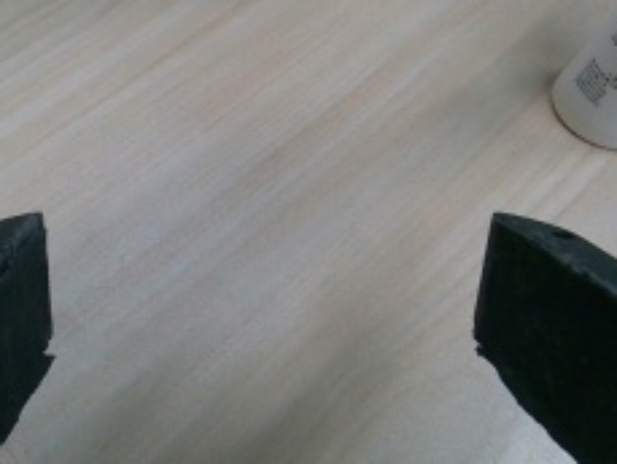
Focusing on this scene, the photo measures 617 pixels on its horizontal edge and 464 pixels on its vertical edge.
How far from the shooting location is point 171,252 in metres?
0.15

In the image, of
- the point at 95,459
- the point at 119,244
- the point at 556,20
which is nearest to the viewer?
the point at 95,459

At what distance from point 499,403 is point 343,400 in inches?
1.45

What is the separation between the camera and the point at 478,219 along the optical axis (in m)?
0.17

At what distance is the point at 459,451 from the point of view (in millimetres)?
140

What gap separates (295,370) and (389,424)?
0.02 meters

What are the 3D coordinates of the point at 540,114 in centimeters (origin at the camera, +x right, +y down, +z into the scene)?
(6.9, -3.6, 18.9)

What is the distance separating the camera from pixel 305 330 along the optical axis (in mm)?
145

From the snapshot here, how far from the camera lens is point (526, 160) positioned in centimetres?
18.0

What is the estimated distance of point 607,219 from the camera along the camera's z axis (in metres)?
0.18

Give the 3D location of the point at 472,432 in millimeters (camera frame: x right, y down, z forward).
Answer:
(36, 46, 143)

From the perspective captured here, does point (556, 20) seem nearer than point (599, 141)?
No

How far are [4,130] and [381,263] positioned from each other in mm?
110

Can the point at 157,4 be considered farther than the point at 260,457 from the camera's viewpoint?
Yes

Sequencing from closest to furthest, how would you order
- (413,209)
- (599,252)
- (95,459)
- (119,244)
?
(599,252) < (95,459) < (119,244) < (413,209)

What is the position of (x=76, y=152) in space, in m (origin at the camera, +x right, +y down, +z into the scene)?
(-0.064, -0.022, 0.153)

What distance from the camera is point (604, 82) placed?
0.552ft

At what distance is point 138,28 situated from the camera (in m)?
0.18

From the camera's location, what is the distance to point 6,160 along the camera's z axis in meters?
0.15

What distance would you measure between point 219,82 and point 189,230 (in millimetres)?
50

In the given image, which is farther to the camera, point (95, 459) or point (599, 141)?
point (599, 141)

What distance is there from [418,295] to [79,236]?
3.46 inches

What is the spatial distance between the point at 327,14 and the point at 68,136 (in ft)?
0.31
